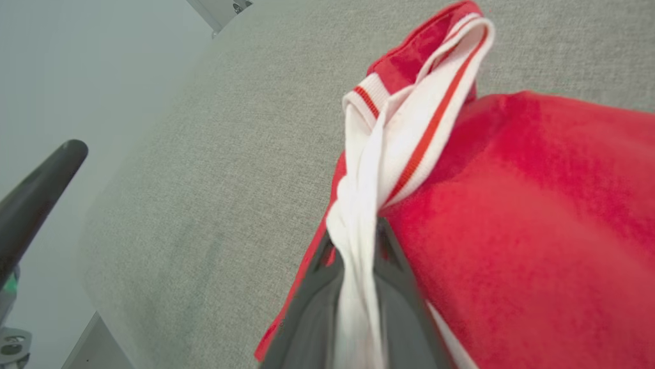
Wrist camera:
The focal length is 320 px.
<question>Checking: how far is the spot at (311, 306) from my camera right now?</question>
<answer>7cm.</answer>
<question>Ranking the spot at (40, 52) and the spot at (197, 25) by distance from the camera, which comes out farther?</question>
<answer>The spot at (197, 25).</answer>
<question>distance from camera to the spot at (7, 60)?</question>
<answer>64cm.</answer>
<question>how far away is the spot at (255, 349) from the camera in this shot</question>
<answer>18cm.</answer>
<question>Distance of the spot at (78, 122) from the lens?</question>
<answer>74cm.</answer>
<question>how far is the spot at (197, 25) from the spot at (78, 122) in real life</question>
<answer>41cm.</answer>
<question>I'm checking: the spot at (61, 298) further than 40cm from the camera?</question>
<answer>Yes.</answer>
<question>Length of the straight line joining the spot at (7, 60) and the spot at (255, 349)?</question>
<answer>83cm.</answer>
